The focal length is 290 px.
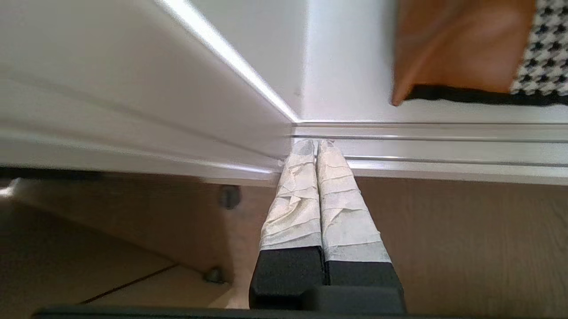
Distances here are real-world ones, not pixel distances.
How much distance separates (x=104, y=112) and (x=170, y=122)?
6.5 cm

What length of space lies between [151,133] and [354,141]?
43.7 cm

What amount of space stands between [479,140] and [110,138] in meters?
0.582

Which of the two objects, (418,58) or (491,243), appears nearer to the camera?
(418,58)

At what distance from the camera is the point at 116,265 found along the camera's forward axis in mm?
645

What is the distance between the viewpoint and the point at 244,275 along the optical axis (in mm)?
681

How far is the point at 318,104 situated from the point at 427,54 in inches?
8.78

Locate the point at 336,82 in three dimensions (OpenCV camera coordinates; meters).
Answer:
(0.106, -0.167, 0.591)

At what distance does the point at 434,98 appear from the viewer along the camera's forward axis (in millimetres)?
497

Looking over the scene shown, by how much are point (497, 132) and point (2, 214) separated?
3.997 feet

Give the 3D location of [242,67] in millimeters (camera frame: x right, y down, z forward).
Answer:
(-48, -109, 325)

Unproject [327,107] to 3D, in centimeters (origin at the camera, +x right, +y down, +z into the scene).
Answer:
(8.7, -11.5, 59.2)

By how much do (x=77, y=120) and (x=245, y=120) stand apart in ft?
0.812

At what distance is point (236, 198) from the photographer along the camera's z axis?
698mm

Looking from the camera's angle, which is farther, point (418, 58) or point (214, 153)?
point (418, 58)

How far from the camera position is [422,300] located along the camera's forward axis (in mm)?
586

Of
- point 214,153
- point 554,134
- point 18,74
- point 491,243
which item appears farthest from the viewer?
point 491,243

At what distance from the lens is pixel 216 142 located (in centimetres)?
31.2

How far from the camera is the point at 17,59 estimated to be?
127 mm

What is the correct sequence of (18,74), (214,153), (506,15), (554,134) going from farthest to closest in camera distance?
(554,134)
(506,15)
(214,153)
(18,74)

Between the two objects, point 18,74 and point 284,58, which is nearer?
point 18,74

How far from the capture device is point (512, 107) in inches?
20.17

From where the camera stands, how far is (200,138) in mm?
279
